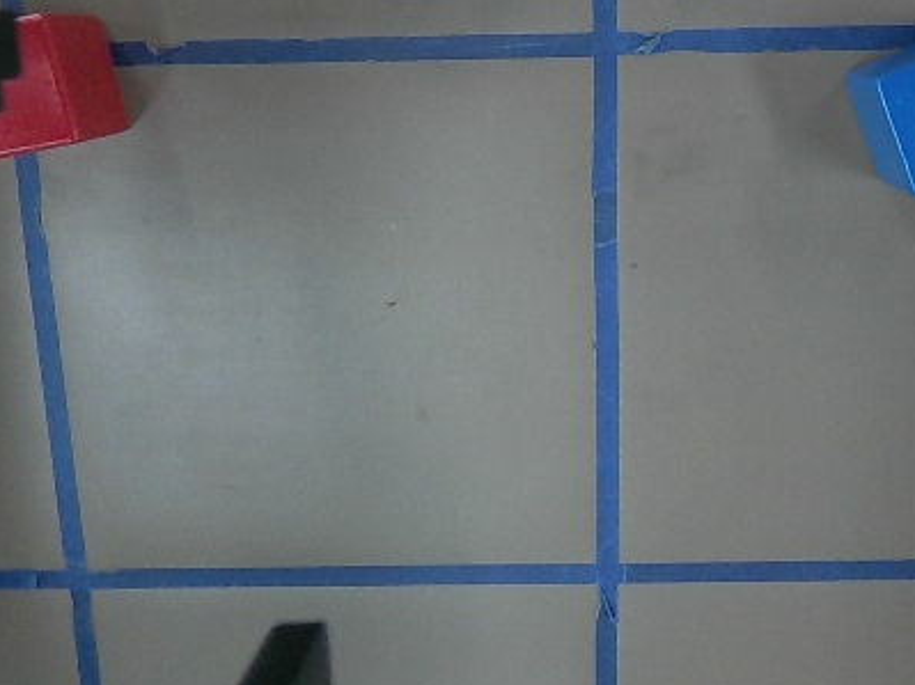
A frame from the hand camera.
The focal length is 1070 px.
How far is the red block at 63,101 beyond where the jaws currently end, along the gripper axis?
Still 24.2 centimeters.
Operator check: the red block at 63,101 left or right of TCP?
Left, as far as I can tell.
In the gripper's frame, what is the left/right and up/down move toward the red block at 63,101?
You'd move 20.1 centimeters left and 9.2 centimeters up.
